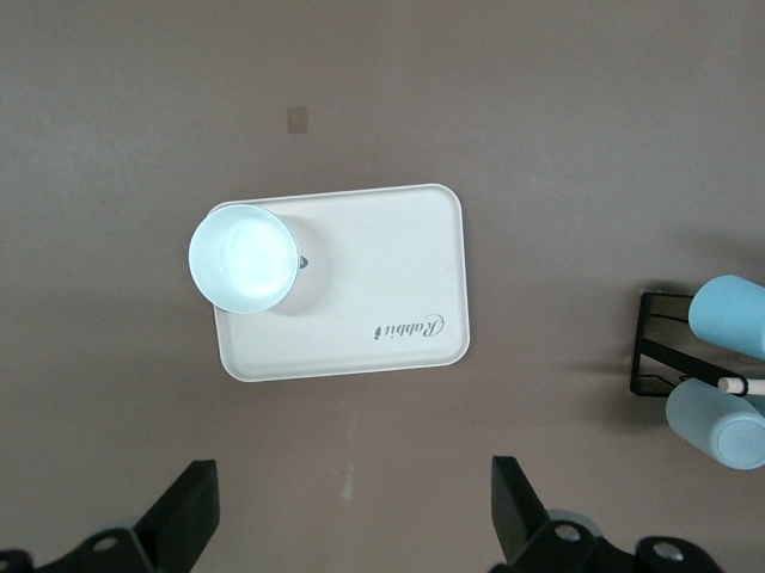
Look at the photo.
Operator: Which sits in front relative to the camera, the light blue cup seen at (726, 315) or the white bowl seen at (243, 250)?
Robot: the light blue cup
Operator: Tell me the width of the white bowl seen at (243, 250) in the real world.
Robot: 119 millimeters
